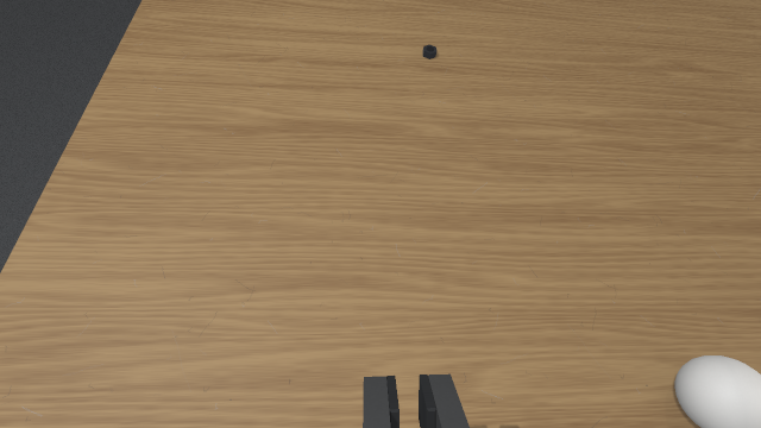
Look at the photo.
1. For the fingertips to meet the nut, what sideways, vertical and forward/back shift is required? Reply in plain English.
5.2 centimeters to the right, 15.9 centimeters up and 30.1 centimeters forward to reach the nut.
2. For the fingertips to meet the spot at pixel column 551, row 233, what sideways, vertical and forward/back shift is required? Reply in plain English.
12.6 centimeters to the right, 0.4 centimeters up and 17.6 centimeters forward to reach the spot at pixel column 551, row 233.
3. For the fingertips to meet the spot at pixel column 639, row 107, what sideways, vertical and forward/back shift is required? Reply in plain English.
25.5 centimeters to the right, 10.4 centimeters up and 28.0 centimeters forward to reach the spot at pixel column 639, row 107.
